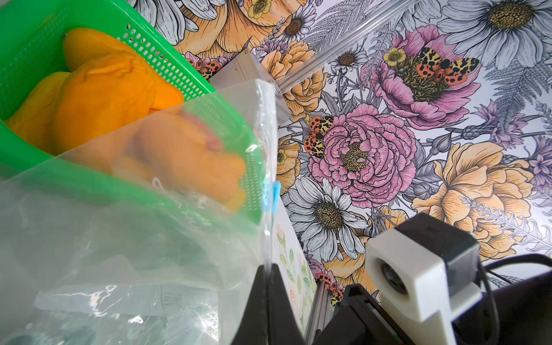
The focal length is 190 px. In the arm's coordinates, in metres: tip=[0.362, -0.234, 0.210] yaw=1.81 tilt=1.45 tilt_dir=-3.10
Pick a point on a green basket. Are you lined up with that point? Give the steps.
Green basket: at (54, 16)
Spot straight below the gripper: (70, 335)
Offset right in the image ~ -0.191 m
Offset up in the image ~ 0.206 m
Image right, in the arm's axes = (cos(yaw), sin(yaw)) = (cos(1.81), sin(1.81)) = (-0.237, 0.972)
Image up, in the arm's axes = (-sin(yaw), cos(yaw)) = (-0.972, -0.237)
Move = offset right * image right + offset up * image up = -0.191 * (-0.237, 0.972) + 0.206 * (-0.972, -0.237) = (-0.155, -0.234) m
New position = tip + move = (0.362, -0.234) + (-0.155, -0.234) = (0.207, -0.468) m
Length of the move = sqrt((-0.155)**2 + (-0.234)**2) = 0.281 m
Lined up (within 0.02 m)? 0.281 >= 0.02, so no
